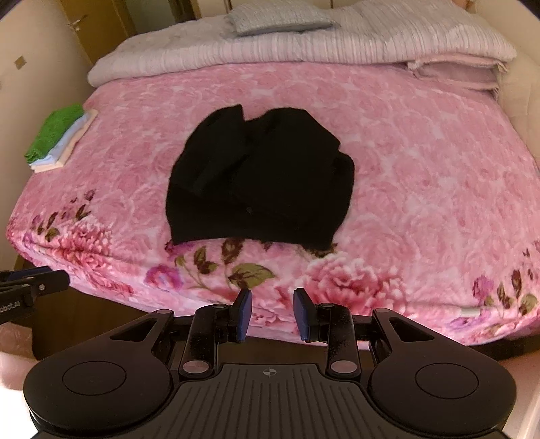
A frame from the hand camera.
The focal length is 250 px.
Point to the black garment.

<260, 182>

Checking: how far is the point at <138, 287> from my camera right now (inches)? No need to be exact.

That's 20 inches.

Relative to the camera, is the point at <466, 124> nearer than the point at <104, 87>? (Y/N)

Y

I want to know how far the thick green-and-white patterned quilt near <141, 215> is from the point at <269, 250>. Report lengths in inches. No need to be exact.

I can't tell, because I don't see any thick green-and-white patterned quilt.

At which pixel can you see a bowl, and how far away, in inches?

The camera can't see the bowl from here.

What depth would a depth sensor at the camera report for the pink floral bed cover near <421, 186> (inches)? No need to be exact.

19 inches or so.

